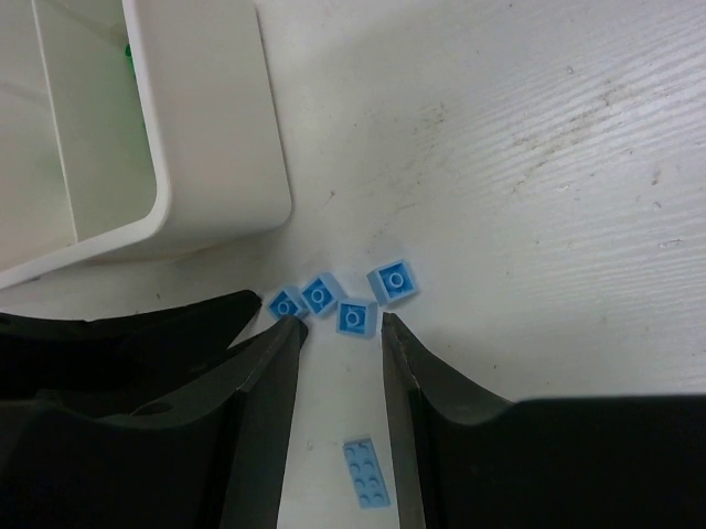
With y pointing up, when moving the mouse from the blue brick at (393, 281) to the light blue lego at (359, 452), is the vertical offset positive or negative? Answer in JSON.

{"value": "negative"}

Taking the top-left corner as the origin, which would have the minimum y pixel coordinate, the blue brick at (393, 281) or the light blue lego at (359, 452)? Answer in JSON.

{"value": "the blue brick"}

